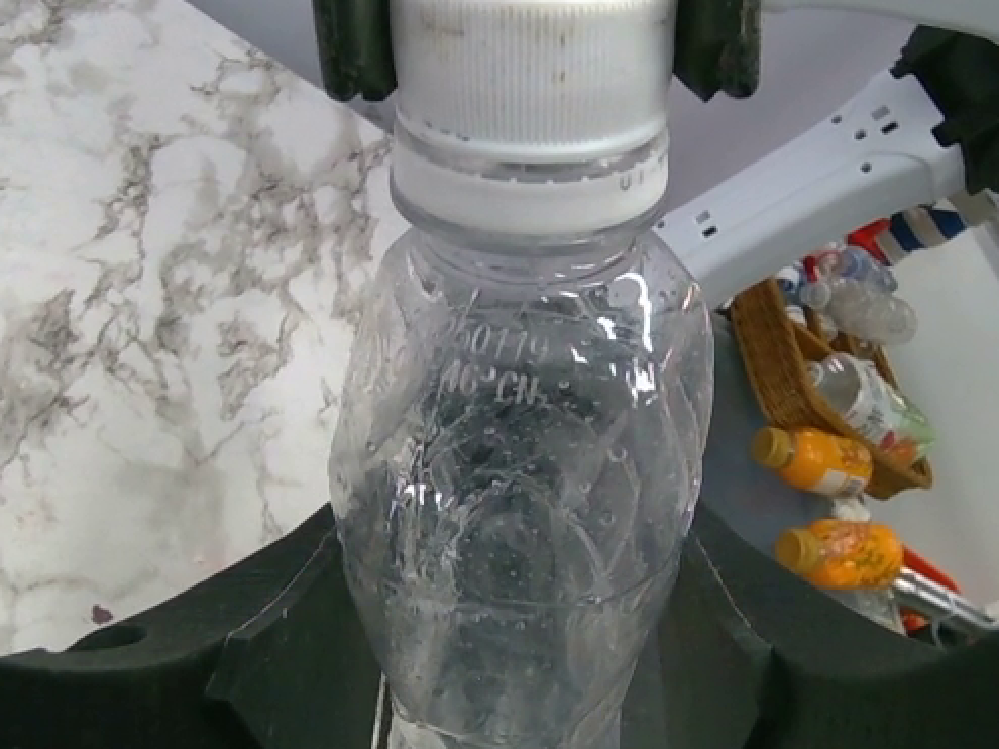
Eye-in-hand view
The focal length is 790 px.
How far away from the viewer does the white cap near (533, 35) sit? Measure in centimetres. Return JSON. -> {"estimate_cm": 7.0}
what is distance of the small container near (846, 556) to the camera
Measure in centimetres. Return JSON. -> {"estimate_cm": 73.3}
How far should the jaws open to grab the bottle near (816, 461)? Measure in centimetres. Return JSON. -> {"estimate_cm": 5.9}
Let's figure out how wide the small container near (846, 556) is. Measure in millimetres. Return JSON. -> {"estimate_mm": 62}
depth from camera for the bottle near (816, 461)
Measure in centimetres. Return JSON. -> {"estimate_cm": 79.0}
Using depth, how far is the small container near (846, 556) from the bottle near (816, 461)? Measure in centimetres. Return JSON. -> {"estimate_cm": 10.2}
